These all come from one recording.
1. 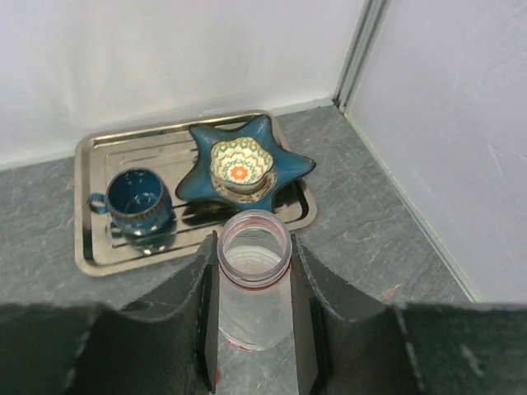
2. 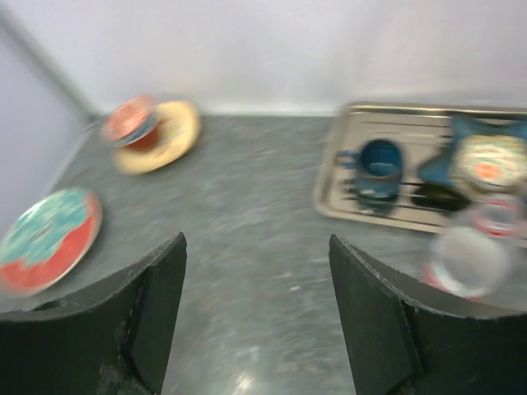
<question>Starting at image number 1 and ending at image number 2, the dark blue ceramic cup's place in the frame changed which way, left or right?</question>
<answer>Right.</answer>
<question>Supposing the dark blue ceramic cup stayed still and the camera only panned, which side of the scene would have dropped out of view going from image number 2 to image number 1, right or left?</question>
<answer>Left.</answer>
